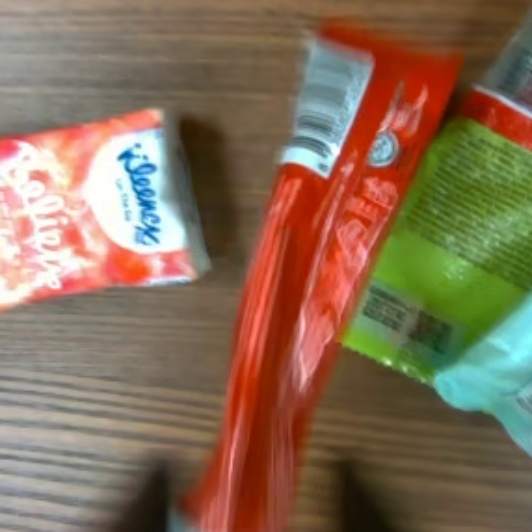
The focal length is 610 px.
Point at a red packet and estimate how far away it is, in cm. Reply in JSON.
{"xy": [67, 201], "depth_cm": 17.5}
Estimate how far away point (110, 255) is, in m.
0.179
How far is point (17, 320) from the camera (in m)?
0.220
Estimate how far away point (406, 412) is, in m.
0.215
